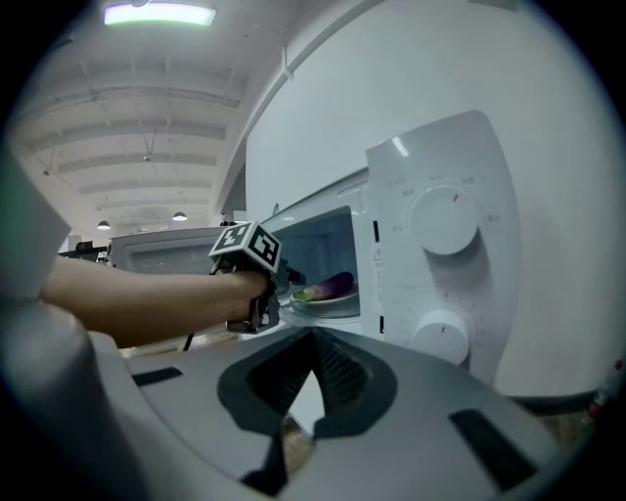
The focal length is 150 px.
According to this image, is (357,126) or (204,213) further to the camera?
(204,213)

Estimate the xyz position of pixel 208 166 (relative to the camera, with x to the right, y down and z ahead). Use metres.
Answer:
(-3.394, -2.757, 3.747)

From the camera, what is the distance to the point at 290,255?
0.450 m

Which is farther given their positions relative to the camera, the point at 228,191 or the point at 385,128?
the point at 228,191

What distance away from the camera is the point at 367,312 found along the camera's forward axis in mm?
154

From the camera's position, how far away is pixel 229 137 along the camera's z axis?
86.84 inches

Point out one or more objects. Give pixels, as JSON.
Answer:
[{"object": "round white plate", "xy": [323, 305]}]

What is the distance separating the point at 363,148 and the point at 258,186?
1085 millimetres

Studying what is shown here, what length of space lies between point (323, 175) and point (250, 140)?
1.497m

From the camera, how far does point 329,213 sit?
183mm

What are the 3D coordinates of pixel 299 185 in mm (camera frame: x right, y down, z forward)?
(-83, -377, 782)

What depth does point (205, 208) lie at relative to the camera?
5.332 meters

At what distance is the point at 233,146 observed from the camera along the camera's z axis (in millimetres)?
1904

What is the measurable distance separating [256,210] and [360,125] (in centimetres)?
112.8

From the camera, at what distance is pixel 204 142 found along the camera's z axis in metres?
2.685

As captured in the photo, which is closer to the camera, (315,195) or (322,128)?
(315,195)

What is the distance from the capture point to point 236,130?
180.2 centimetres

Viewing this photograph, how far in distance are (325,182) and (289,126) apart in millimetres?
616
